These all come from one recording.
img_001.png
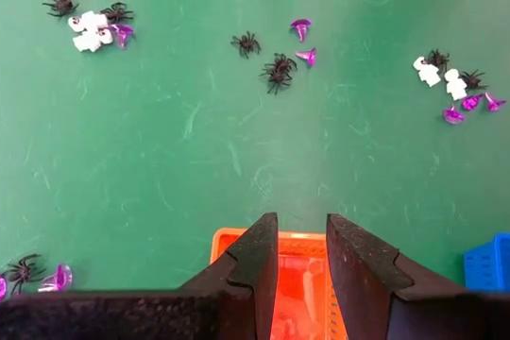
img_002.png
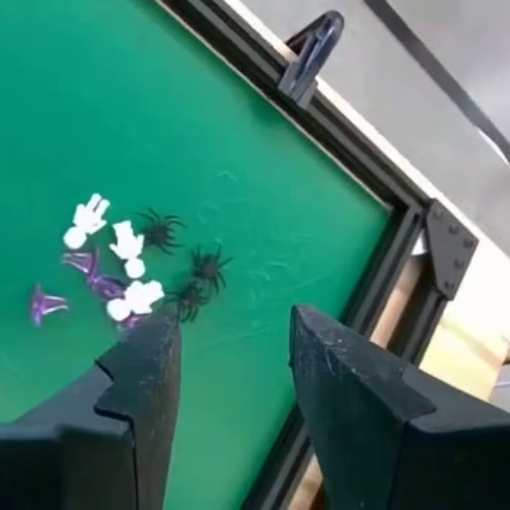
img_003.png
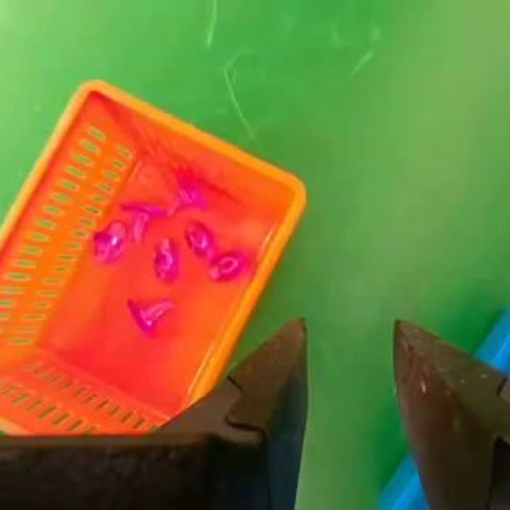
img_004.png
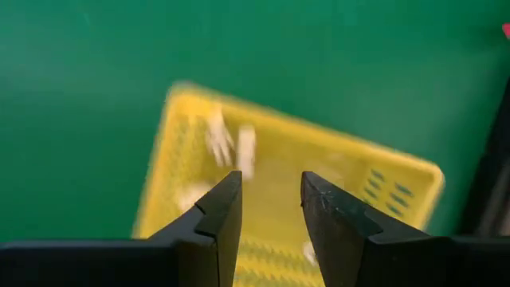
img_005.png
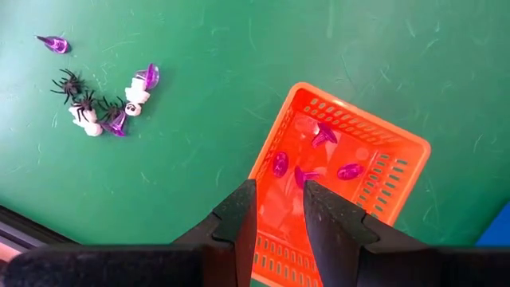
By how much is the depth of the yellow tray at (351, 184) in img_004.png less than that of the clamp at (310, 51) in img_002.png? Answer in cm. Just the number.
12.1

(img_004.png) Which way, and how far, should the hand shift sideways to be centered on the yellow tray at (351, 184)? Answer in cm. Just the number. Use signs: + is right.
6.4

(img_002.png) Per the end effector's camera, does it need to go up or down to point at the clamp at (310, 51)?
up

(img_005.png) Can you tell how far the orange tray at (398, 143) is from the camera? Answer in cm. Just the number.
20.3

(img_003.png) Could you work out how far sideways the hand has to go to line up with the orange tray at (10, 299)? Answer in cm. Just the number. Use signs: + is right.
-15.1

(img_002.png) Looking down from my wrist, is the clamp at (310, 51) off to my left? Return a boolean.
False

